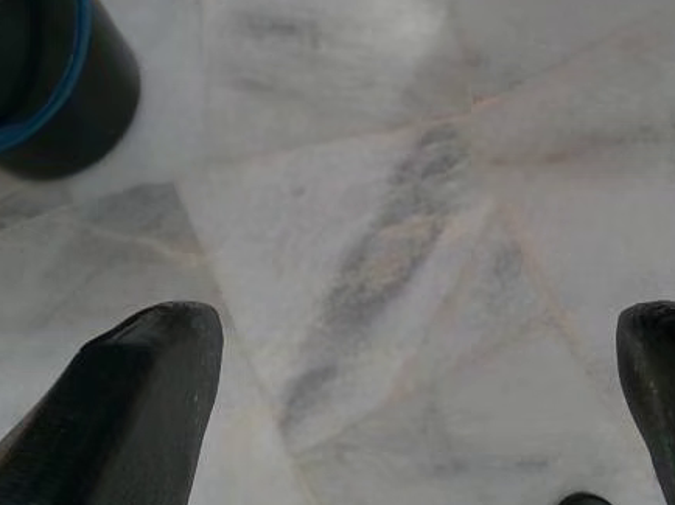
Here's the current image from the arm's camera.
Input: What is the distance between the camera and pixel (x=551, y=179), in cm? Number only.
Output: 68.1
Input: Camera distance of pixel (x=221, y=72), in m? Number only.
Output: 0.796
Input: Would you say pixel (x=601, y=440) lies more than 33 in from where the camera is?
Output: no
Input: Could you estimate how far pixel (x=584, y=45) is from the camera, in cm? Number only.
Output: 71.9
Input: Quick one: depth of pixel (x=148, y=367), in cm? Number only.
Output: 7.2
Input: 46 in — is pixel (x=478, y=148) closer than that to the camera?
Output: yes
